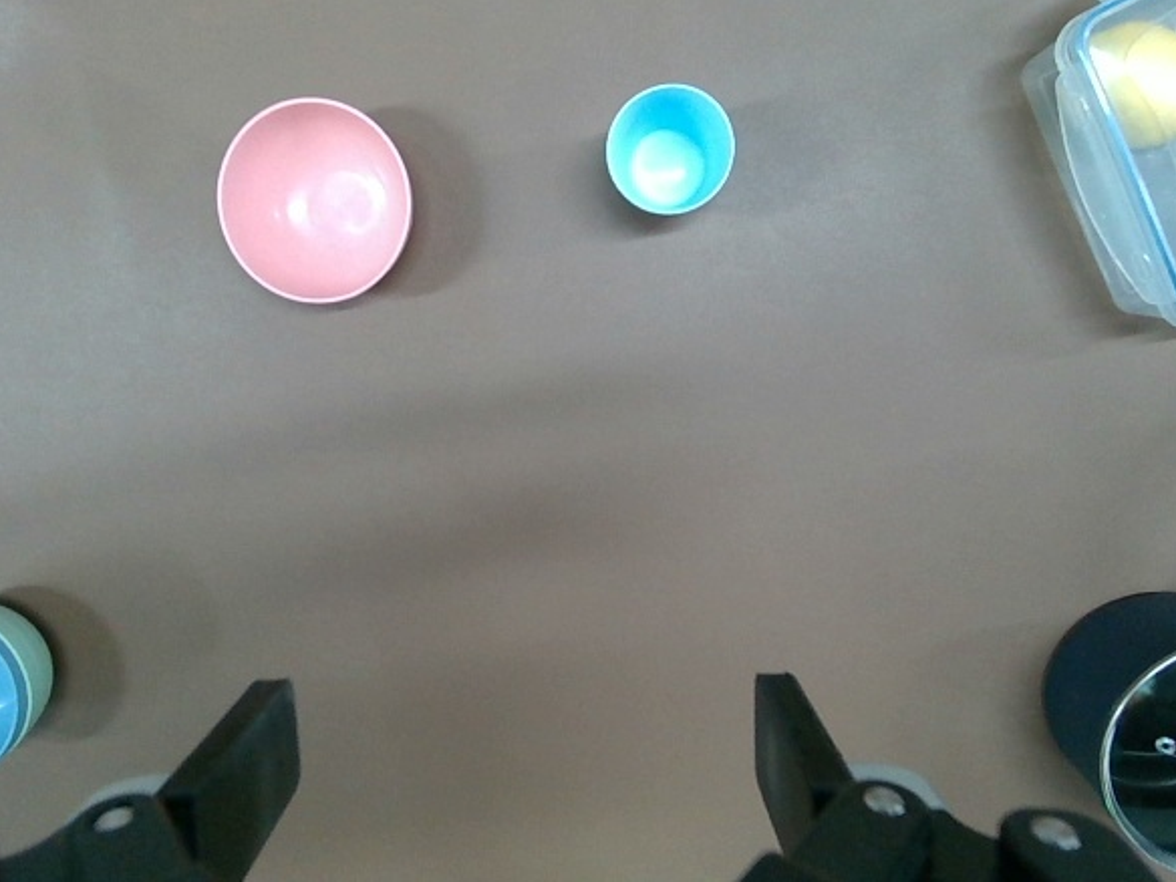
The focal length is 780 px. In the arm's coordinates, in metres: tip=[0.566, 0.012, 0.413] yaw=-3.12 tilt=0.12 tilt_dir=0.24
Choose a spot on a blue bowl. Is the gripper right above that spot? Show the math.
Blue bowl: pixel (671, 145)
Where the gripper would land: (626, 403)
Offset right in the picture ≈ 0.031 m
Offset up in the picture ≈ 0.181 m
Picture right, in the arm's axes = (cos(yaw), sin(yaw)) = (cos(-3.12), sin(-3.12)) = (-1.000, -0.022)
Picture up, in the arm's axes = (-sin(yaw), cos(yaw)) = (0.022, -1.000)
Move = offset right * picture right + offset up * picture up = 0.031 * (-1.000, -0.022) + 0.181 * (0.022, -1.000) = (-0.027, -0.182) m
Goal = tip + move = (0.566, 0.012) + (-0.027, -0.182) = (0.539, -0.170) m
Distance to move = sqrt((-0.027)^2 + (-0.182)^2) = 0.184 m
Lined up (within 0.02 m)? 0.184 >= 0.02, so no
